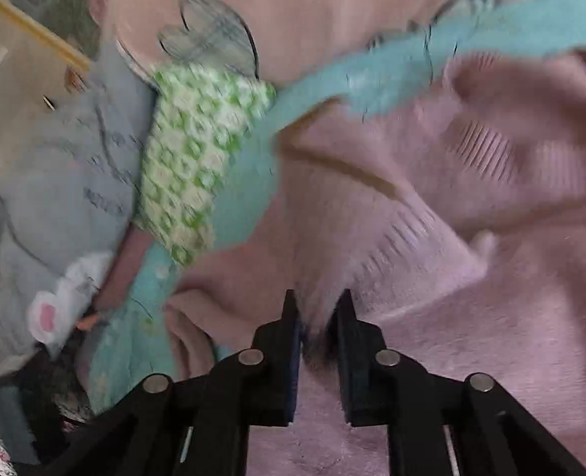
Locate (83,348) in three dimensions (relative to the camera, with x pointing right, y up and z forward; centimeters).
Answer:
(-50.2, -26.9, 58.1)

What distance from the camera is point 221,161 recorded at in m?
0.476

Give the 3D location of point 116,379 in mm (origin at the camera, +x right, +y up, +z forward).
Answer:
(-359, -289, 503)

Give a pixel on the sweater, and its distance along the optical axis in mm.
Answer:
(542, 264), 124 mm

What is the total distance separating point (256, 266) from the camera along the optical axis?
1.141 feet

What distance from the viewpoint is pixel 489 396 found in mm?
55

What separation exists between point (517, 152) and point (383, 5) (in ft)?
0.703

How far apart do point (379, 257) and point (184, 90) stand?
1.637ft

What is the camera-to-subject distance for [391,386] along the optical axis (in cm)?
6.6

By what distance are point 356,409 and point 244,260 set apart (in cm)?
31.1

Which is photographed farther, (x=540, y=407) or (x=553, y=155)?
(x=553, y=155)

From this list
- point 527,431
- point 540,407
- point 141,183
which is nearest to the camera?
point 527,431

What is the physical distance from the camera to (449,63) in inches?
7.52

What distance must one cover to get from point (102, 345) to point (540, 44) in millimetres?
819

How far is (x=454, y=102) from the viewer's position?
0.612ft

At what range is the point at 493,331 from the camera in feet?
0.410

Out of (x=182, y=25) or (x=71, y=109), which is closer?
(x=182, y=25)

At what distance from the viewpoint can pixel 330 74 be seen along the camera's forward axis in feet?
1.132
